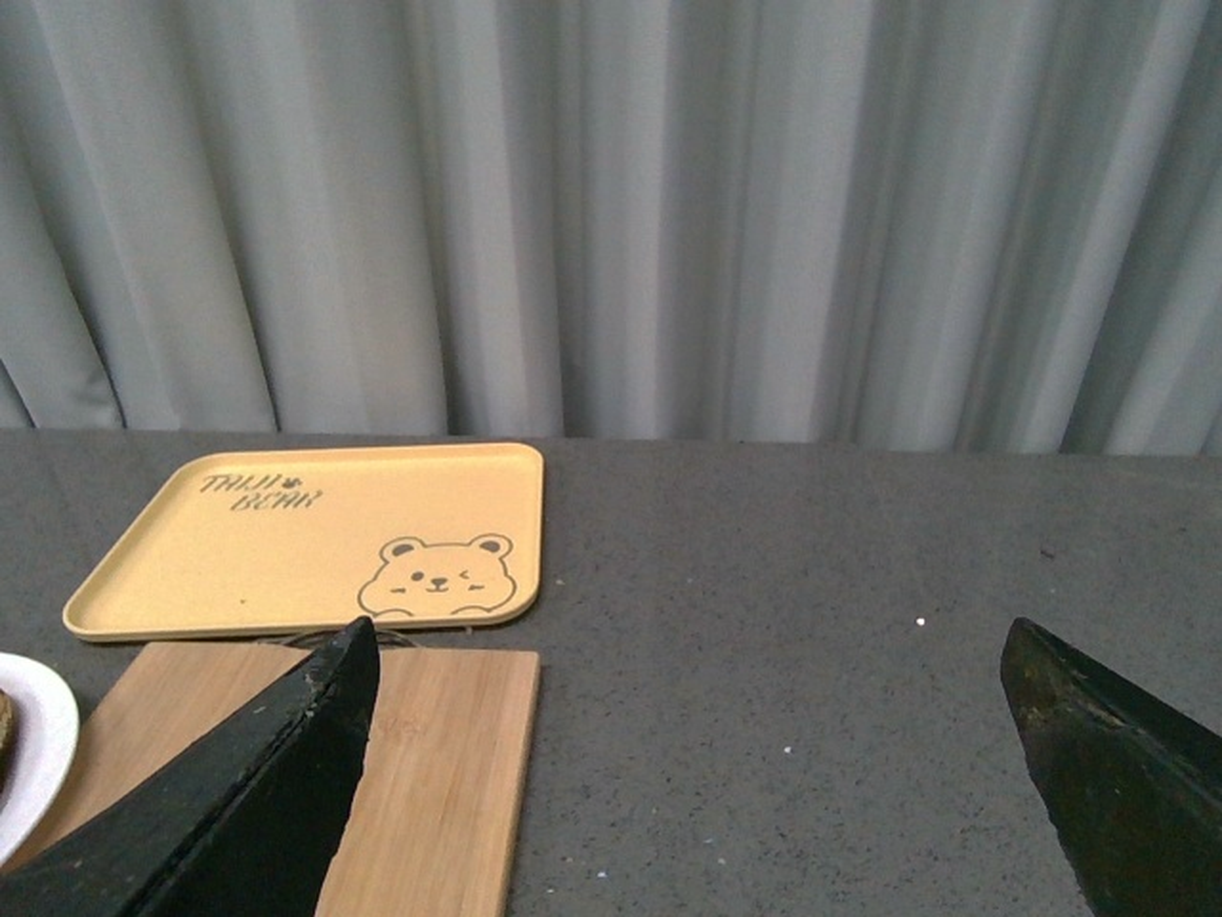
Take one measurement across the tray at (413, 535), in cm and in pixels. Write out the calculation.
Actual size: about 31.4 cm
Edges: (112, 549), (541, 531)
Apparent size = sqrt((541 - 112)^2 + (549 - 531)^2) = 429 px
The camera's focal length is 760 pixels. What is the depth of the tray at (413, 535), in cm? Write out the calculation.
Depth = focal length * actual size / apparent size = 760 * 31.4 / 429 = 55.6 cm
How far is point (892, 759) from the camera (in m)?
0.400
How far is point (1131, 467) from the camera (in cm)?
66.9
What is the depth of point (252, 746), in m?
0.074
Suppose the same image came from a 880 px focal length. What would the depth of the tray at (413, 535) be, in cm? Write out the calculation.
Depth = focal length * actual size / apparent size = 880 * 31.4 / 429 = 64.4 cm
